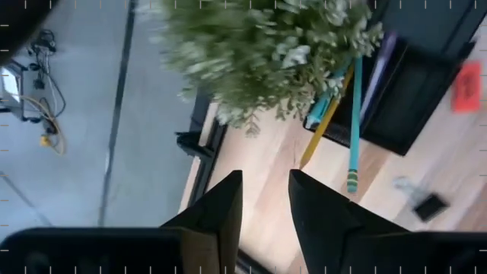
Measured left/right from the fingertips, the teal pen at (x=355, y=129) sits 87 mm right.
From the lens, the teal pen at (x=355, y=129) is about 218 mm away.
